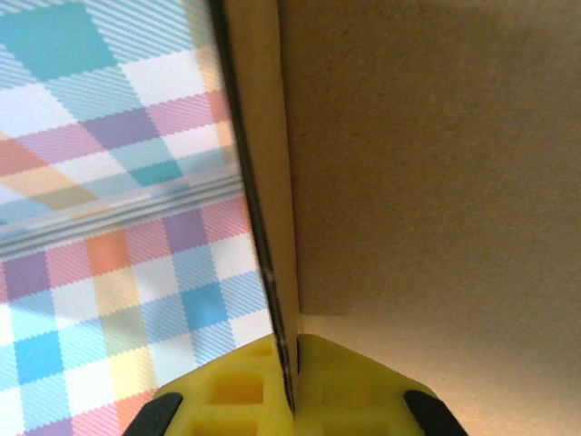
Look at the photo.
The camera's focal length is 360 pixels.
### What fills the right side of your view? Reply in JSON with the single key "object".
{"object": "brown cardboard"}

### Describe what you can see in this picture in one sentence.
Yellow gripper jaws are at the edge of a brown cardboard piece, with plain cardboard on one side and a colourful plaid surface on the other.

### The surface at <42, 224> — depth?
around 29.7 in

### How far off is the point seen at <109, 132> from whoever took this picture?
around 20.6 in

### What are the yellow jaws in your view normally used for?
They are used for gripping and holding objects.

